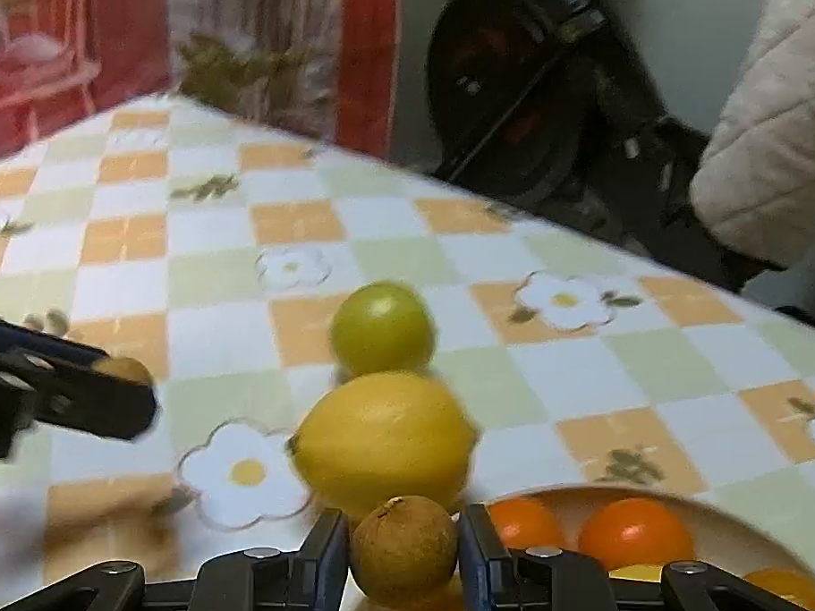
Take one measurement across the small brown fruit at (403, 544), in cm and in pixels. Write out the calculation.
Real size: about 2.4 cm
Edges: (403, 496), (403, 606)
Size in pixels = 606 - 496 = 110 px
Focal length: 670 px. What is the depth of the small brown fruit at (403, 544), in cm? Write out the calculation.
Distance = focal length * real size / size in pixels = 670 * 2.4 / 110 = 14.6 cm
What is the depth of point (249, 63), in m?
0.959
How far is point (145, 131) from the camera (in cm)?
52.0
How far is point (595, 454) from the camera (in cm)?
28.2
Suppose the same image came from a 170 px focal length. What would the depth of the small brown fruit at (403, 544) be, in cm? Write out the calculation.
Distance = focal length * real size / size in pixels = 170 * 2.4 / 110 = 3.7 cm
